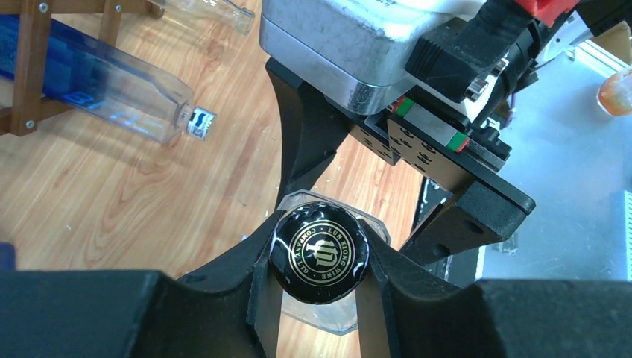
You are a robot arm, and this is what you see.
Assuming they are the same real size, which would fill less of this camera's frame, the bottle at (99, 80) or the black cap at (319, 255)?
The bottle.
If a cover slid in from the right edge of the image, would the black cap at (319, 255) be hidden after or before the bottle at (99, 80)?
Before.
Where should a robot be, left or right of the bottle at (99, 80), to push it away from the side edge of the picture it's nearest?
Left.
